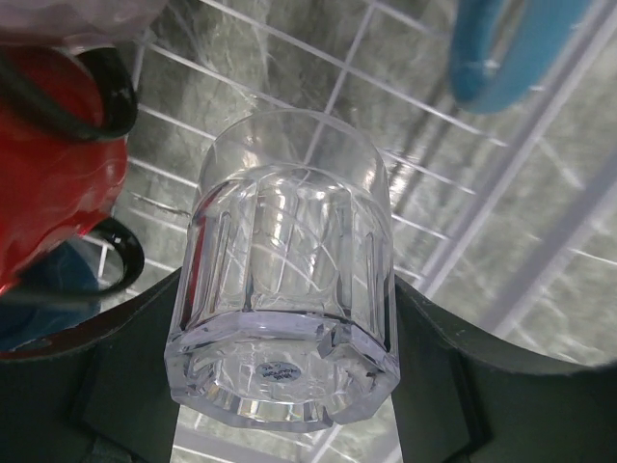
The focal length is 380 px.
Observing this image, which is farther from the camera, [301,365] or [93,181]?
[93,181]

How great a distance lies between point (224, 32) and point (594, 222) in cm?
25.0

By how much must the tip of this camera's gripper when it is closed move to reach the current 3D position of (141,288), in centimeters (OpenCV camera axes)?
(-11.4, 2.2, 12.3)

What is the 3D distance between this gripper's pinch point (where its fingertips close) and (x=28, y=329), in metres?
0.123

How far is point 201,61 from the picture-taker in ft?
0.662

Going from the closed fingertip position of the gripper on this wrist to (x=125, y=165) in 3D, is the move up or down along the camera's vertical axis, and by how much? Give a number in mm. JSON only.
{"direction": "up", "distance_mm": 50}

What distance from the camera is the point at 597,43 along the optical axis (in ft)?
0.631

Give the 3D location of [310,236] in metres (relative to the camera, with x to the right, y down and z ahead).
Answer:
(0.001, 0.001, 0.099)

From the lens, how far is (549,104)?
0.206 meters

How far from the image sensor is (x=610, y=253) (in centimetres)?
24.7

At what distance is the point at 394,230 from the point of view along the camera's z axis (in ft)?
0.801

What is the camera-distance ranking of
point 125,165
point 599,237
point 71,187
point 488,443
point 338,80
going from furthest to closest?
point 599,237 > point 338,80 > point 125,165 > point 71,187 > point 488,443

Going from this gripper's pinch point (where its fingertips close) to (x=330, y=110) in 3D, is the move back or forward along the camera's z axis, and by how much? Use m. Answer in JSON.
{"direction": "forward", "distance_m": 0.062}

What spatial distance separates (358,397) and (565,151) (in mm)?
201

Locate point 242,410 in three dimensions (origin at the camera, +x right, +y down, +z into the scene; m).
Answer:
(-0.019, 0.051, 0.108)

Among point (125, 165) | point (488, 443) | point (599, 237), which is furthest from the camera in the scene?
point (599, 237)

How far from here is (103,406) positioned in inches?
3.00

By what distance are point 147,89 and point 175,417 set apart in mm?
172

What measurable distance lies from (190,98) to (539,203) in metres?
0.219

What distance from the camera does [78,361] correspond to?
0.068 m

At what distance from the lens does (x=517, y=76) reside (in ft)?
0.340

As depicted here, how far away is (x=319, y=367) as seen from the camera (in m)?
0.096

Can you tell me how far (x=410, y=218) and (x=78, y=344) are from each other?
202 mm

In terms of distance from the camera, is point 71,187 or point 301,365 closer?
point 301,365

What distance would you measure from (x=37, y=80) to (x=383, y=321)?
0.136m

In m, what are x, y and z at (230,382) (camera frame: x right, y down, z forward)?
(-0.021, 0.041, 0.104)

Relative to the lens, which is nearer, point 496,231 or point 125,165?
point 125,165
